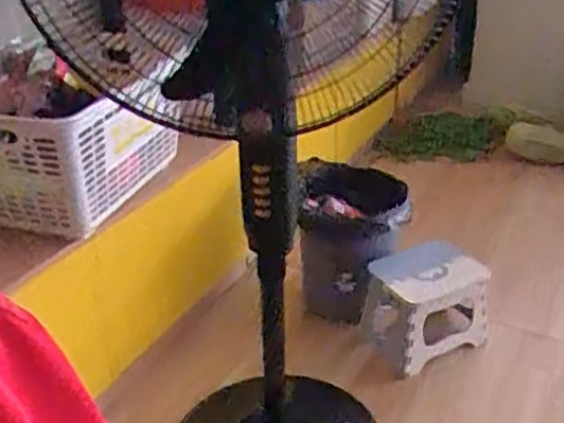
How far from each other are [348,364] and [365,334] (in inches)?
3.09

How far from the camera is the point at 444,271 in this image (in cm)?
143.7

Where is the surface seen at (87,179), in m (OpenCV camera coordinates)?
(-0.300, -0.049, 1.134)

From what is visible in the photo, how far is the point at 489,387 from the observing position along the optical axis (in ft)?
4.657

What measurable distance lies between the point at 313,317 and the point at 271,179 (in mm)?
629

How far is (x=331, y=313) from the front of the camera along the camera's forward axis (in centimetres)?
151.8

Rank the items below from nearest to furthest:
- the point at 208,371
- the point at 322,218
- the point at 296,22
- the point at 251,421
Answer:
the point at 296,22 < the point at 251,421 < the point at 322,218 < the point at 208,371

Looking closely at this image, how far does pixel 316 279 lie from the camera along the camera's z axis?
1.518 metres

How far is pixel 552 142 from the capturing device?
2.058m

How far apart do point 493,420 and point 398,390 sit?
8.01 inches

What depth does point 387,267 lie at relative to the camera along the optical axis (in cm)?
143.6

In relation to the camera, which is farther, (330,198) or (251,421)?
(330,198)

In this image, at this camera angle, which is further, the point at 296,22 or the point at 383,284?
the point at 383,284

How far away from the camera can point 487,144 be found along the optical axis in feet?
6.988

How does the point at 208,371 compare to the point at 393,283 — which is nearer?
the point at 393,283

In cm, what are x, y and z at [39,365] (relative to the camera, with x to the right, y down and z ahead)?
(-9.4, 6.0, 28.5)

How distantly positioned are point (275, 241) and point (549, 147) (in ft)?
4.310

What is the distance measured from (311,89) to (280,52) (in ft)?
0.186

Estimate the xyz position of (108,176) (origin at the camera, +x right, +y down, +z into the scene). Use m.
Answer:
(-0.276, -0.055, 1.168)

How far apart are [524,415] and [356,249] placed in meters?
0.468

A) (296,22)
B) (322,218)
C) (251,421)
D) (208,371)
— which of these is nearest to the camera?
(296,22)

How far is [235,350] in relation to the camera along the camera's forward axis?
1.608m

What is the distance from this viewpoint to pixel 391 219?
142.4cm
